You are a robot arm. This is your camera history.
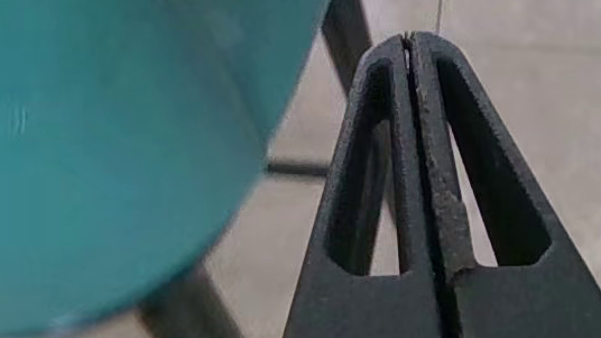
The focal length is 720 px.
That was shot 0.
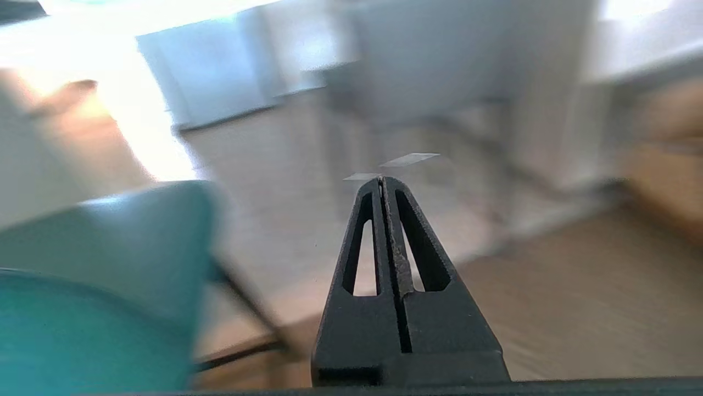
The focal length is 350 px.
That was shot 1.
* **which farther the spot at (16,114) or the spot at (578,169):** the spot at (578,169)
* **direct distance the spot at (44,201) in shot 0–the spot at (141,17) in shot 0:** 5.7 centimeters
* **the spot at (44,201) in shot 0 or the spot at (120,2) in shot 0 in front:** the spot at (120,2) in shot 0
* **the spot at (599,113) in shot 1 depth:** 107.6 centimeters
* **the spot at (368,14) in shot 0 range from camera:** 111.3 centimeters
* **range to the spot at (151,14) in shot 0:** 16.9 centimeters
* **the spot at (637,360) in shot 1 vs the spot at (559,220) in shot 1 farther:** the spot at (559,220) in shot 1
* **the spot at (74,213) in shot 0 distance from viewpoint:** 20.3 centimeters
